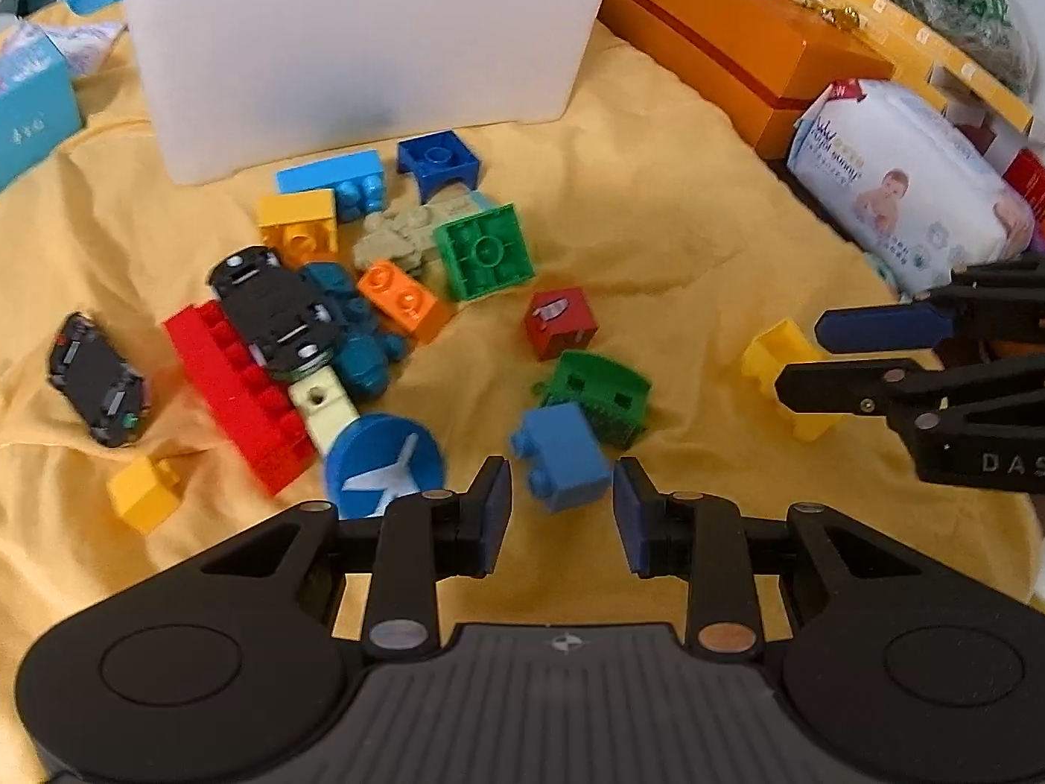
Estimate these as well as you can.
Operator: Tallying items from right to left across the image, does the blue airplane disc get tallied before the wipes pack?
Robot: no
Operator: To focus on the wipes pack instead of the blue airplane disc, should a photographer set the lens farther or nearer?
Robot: farther
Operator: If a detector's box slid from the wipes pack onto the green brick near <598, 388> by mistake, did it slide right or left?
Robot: left
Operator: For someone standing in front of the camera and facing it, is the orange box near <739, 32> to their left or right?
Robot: left
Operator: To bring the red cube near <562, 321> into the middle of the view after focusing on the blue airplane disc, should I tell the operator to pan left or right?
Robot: right
